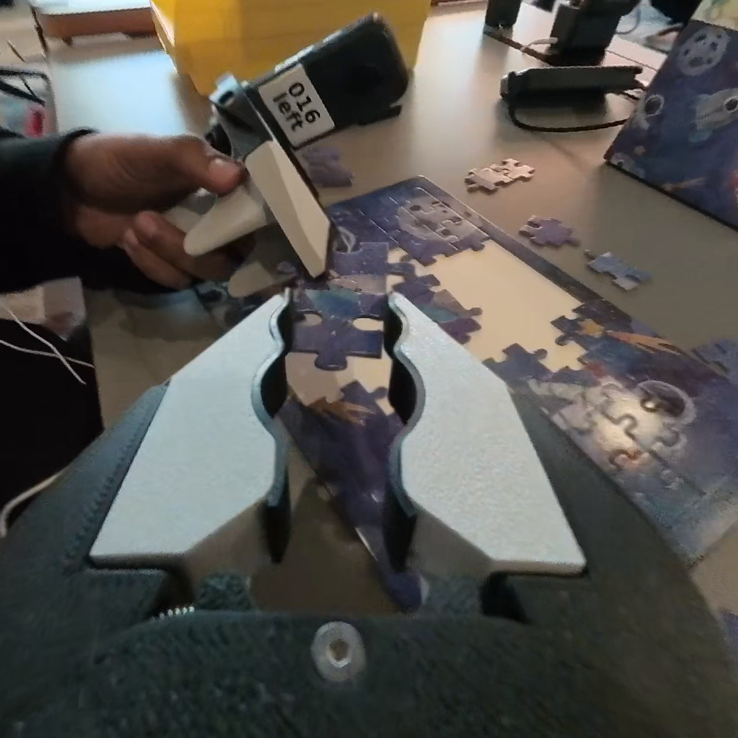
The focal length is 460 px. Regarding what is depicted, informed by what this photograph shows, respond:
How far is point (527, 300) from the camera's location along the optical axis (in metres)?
0.295

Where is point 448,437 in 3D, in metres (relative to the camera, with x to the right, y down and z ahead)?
(0.014, 0.011, 0.085)

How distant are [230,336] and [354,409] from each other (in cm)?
13.4

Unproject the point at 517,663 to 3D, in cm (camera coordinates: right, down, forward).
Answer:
(1.6, 3.1, 5.3)

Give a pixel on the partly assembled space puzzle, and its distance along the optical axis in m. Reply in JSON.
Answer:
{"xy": [621, 412], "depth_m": 0.245}

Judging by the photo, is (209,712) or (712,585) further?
(712,585)

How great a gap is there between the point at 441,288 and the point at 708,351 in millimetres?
155

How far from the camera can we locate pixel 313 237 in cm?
16.2

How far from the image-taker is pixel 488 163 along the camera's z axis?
40.5 centimetres

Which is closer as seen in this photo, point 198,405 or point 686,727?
point 686,727

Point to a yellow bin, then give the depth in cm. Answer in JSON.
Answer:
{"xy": [297, 22], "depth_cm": 44.1}

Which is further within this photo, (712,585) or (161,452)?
(712,585)

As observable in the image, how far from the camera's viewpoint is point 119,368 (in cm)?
24.2

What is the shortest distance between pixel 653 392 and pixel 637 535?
0.705 ft

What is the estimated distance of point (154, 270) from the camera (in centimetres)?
23.0

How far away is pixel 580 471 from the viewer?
0.262 ft

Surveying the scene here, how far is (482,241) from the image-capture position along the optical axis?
13.00 inches

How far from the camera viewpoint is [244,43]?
17.14 inches

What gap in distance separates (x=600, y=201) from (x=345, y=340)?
324mm
